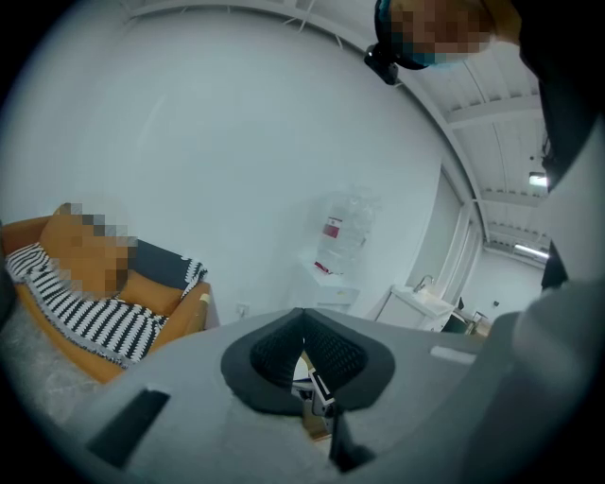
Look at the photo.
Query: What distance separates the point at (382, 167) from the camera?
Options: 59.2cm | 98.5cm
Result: 98.5cm
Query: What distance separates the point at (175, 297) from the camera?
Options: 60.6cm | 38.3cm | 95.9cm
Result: 60.6cm
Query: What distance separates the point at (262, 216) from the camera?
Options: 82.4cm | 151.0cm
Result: 82.4cm
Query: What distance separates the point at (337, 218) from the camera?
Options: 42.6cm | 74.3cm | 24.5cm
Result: 74.3cm
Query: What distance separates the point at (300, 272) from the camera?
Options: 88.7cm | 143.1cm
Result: 88.7cm
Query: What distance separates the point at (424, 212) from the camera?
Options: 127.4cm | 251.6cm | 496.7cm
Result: 127.4cm
